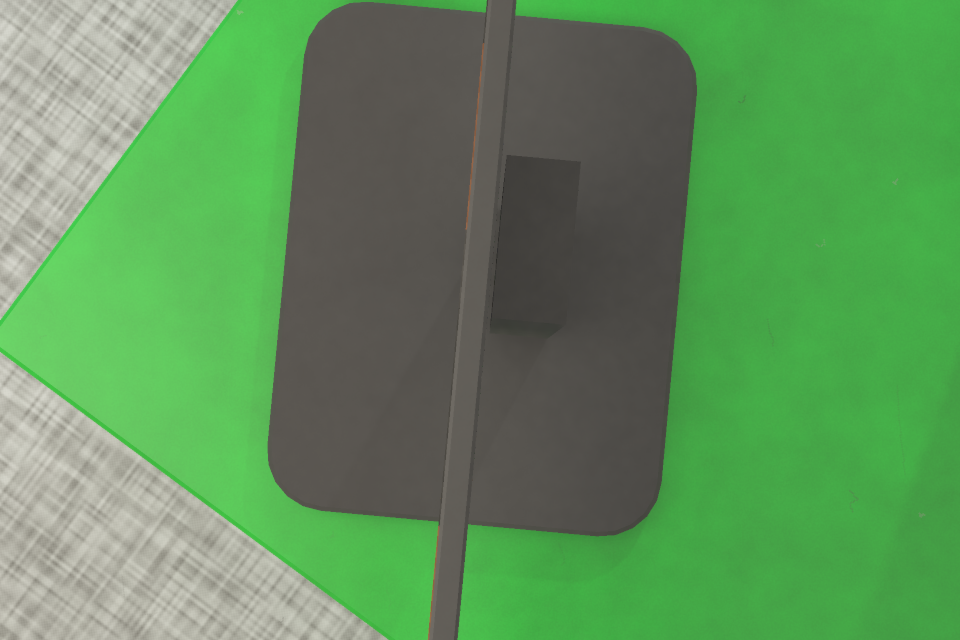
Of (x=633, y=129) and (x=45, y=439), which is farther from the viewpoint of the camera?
(x=45, y=439)

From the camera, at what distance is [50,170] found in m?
1.87

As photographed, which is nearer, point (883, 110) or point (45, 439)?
point (883, 110)

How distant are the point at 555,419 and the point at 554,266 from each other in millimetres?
275

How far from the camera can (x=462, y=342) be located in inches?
32.20

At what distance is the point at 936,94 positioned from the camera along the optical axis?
124.8 centimetres

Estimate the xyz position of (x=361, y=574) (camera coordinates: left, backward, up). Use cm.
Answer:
(5.1, -124.4, -11.0)

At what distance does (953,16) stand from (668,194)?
5.79 inches

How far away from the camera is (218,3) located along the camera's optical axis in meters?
1.87

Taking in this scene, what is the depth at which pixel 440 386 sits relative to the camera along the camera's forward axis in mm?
1235

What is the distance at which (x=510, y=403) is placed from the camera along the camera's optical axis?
123.5 centimetres

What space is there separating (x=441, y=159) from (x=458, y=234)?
0.108 feet

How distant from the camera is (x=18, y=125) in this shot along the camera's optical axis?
1.87m

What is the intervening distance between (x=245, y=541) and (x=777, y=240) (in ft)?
2.30

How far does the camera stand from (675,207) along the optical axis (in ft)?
4.06

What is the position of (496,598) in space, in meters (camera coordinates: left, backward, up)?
(-0.007, -1.243, -0.120)
